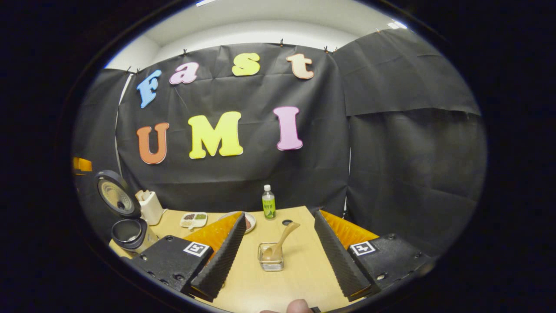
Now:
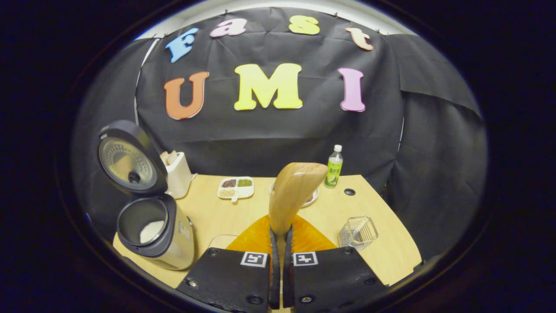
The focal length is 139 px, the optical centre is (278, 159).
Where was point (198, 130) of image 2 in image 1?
[165, 174]
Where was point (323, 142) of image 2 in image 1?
[265, 180]
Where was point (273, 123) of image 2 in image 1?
[220, 168]
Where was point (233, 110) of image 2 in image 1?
[189, 159]
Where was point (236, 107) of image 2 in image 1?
[191, 156]
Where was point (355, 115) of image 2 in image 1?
[294, 152]
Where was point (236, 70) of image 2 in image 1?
[189, 122]
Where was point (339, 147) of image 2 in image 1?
[268, 186]
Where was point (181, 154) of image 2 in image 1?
[153, 192]
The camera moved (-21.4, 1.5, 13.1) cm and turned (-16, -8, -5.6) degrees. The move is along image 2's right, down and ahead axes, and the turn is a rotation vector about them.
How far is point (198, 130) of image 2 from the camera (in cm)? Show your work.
In image 1: (165, 174)
Lens distortion: too large to triangulate
Estimated depth ≈ 66.9 cm
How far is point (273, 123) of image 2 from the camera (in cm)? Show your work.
In image 1: (220, 168)
Lens distortion: too large to triangulate
Estimated depth ≈ 70.6 cm
